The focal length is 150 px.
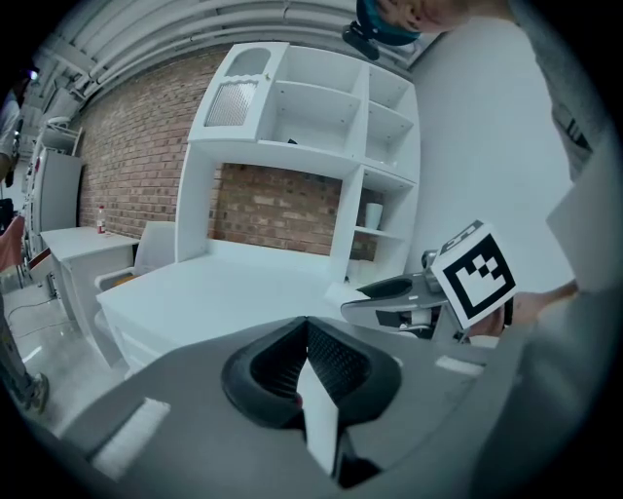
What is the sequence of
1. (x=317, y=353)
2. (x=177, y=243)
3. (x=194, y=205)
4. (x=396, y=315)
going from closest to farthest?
1. (x=317, y=353)
2. (x=396, y=315)
3. (x=177, y=243)
4. (x=194, y=205)

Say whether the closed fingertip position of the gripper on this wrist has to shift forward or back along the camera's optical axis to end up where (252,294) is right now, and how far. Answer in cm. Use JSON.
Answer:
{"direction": "forward", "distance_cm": 30.9}

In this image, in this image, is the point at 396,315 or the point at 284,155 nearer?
the point at 396,315

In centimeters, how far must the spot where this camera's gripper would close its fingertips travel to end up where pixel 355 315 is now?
8.3

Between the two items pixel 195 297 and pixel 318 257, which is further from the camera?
pixel 318 257

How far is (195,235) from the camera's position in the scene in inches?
23.88

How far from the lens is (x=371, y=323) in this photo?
15.9cm

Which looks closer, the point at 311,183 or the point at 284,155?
the point at 284,155

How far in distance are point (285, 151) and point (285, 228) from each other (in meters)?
0.419

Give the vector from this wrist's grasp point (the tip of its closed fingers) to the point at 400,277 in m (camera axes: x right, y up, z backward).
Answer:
(0.124, 0.010, -0.081)

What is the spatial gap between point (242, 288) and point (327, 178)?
2.379 ft

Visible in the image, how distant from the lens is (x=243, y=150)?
52.4cm

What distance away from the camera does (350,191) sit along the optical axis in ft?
1.953

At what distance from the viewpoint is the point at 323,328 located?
0.086 meters

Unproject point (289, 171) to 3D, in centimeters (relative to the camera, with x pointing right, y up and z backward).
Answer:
(-11.1, 43.7, -77.8)

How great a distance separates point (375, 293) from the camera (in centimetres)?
20.6

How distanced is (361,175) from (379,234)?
0.244 metres

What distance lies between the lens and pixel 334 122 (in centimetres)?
65.4

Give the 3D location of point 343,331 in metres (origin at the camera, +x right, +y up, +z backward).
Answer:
(0.020, -0.050, -0.079)

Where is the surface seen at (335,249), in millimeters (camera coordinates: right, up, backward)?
(128, -11, -711)

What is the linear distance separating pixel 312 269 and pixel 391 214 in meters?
0.512

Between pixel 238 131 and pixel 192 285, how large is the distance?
55.9 centimetres

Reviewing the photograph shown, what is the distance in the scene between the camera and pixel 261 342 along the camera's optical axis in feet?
0.220

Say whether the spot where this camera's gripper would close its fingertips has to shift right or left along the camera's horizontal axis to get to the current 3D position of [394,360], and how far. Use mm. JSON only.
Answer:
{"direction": "right", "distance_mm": 29}

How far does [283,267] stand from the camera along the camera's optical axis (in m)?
0.737

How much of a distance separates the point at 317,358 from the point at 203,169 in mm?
826

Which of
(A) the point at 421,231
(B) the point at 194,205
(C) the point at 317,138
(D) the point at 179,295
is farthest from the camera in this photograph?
(A) the point at 421,231
